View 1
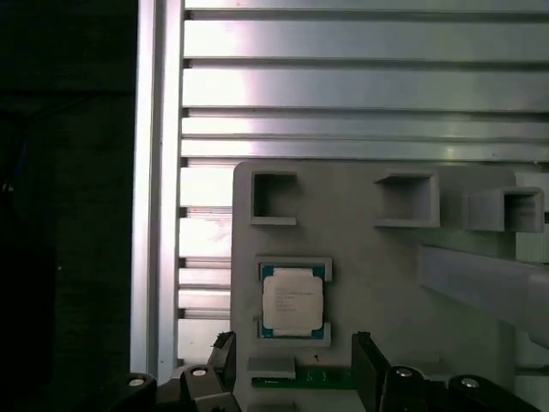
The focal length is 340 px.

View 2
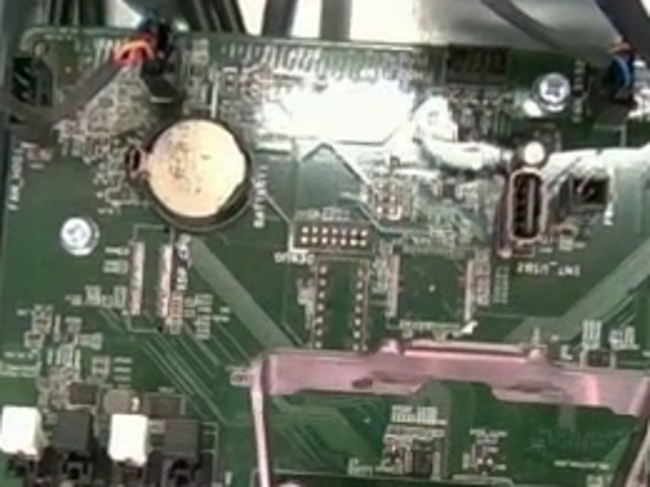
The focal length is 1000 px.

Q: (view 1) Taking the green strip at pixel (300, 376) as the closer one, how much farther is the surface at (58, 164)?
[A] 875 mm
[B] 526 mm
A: [A] 875 mm
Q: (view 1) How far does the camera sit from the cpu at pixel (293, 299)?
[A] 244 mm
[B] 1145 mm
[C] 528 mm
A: [A] 244 mm
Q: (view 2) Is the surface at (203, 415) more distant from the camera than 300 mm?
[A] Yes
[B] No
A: [B] No
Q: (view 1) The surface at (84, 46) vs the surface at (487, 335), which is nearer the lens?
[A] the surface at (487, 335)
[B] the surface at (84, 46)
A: [A] the surface at (487, 335)
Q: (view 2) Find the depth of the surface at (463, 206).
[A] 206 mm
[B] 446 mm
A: [A] 206 mm
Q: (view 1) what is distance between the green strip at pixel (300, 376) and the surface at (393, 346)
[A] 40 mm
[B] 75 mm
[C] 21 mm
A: [B] 75 mm
